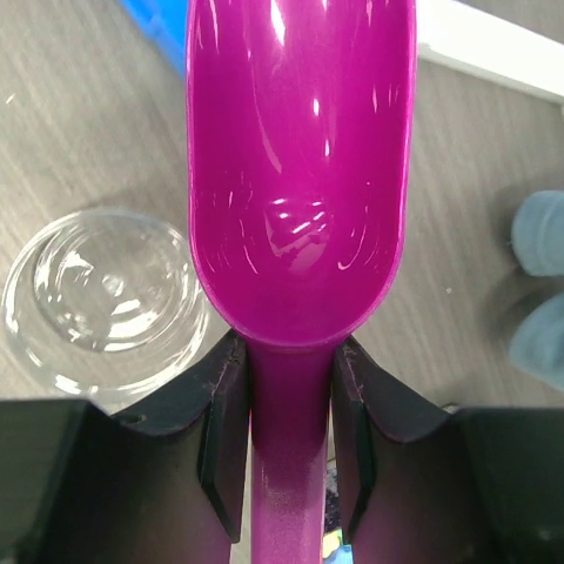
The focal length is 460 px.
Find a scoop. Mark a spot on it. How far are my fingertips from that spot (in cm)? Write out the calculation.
Where the fingertips would meet: at (292, 337), depth ≈ 14.9 cm
Scoop: at (301, 85), depth ≈ 11.0 cm
Ahead = object depth − fingertip depth = 11.0 − 14.9 = -3.9 cm
Right of the fingertips ≈ 0.3 cm
Down from the fingertips ≈ -6.5 cm
Straight-line distance = √(ahead² + right² + down²) = √((-3.9)² + 0.3² + (-6.5)²) = 7.6 cm
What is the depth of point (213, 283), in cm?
12.1
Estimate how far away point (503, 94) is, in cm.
32.2
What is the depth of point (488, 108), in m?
0.319
